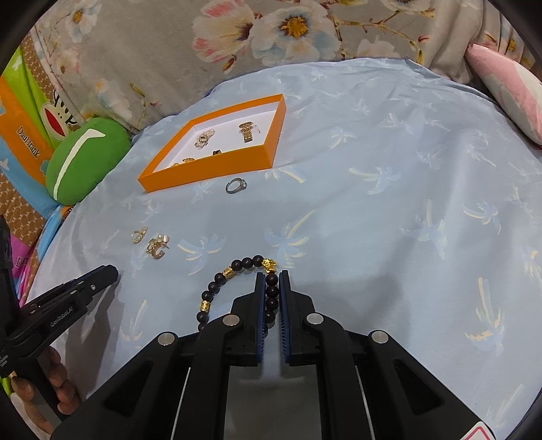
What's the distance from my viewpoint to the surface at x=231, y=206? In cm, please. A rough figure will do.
20

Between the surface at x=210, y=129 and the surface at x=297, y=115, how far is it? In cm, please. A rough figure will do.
19

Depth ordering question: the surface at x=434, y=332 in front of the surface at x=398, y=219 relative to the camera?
Yes.

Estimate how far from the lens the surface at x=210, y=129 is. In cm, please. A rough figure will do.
39

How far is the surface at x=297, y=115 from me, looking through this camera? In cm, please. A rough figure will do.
31

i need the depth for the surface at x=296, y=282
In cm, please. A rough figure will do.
13

